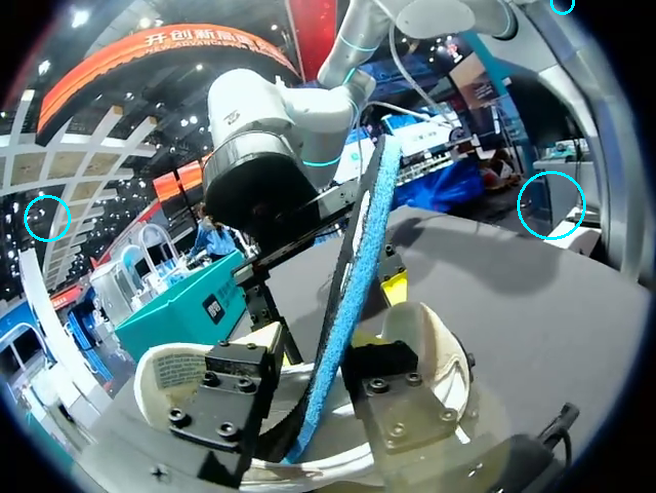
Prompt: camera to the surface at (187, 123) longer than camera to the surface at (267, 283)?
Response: Yes.

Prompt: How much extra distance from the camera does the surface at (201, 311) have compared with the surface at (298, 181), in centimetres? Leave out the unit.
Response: 23.7

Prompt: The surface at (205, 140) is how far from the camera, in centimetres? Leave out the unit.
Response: 542.5

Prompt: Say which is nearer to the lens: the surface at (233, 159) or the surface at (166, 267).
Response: surface at (233, 159)

